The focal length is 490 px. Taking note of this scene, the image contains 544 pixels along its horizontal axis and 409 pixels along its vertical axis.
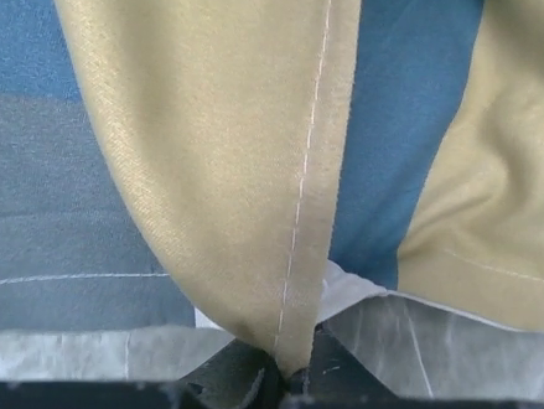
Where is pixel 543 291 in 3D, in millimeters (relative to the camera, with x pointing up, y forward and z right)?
(-33, 172, 102)

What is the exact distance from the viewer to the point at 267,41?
0.135m

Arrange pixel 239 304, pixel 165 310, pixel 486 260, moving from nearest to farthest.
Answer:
pixel 239 304
pixel 486 260
pixel 165 310

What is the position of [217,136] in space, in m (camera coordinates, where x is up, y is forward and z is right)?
(0.018, 0.132, -0.014)

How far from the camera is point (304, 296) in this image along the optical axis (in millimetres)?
120

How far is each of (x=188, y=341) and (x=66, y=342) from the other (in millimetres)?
48

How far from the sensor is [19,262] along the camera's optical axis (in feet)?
0.617

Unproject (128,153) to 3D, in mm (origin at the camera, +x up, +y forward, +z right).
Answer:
(13, 127, -36)

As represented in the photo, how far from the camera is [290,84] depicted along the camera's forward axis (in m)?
0.132

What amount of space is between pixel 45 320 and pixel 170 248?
10.3cm

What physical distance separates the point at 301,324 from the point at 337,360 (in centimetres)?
2.3

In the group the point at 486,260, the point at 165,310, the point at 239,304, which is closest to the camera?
the point at 239,304

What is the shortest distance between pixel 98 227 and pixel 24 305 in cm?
4.2

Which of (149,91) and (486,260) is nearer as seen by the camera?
(149,91)

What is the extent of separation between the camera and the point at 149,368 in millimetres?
204

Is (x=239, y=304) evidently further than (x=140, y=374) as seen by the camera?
No

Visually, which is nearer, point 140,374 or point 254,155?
point 254,155

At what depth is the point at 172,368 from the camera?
8.10 inches

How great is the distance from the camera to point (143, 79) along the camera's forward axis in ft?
0.435

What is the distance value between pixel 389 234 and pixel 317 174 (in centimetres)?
5.9

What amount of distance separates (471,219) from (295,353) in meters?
0.112

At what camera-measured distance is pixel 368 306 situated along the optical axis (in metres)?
0.225

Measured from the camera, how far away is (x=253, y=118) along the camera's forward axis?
13.3 cm
